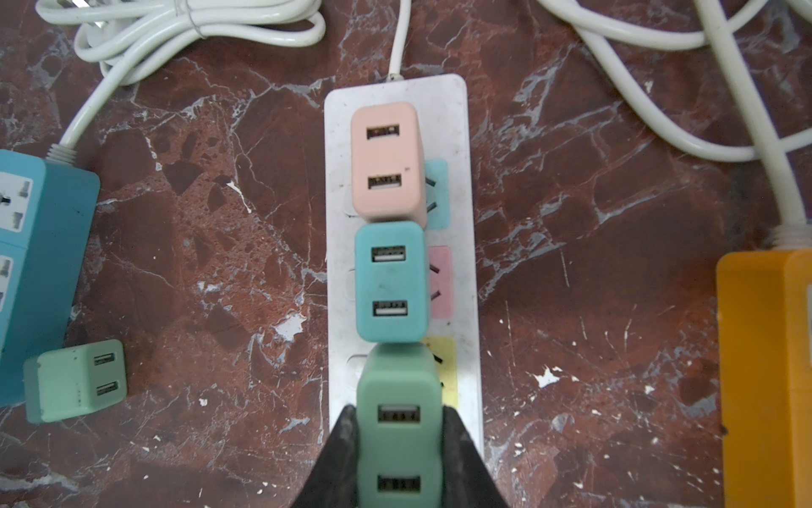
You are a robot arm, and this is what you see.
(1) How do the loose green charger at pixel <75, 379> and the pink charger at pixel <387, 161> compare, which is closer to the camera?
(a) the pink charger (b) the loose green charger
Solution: (a) the pink charger
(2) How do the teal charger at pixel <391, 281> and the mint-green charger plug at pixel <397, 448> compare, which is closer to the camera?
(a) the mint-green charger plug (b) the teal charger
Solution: (a) the mint-green charger plug
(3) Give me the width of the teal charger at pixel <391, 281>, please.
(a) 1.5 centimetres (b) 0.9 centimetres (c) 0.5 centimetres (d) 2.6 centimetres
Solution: (d) 2.6 centimetres
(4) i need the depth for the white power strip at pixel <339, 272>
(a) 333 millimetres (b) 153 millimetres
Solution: (b) 153 millimetres
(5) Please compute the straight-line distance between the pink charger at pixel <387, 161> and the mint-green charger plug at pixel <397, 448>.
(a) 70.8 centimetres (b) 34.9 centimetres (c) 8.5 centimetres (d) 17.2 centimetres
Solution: (c) 8.5 centimetres
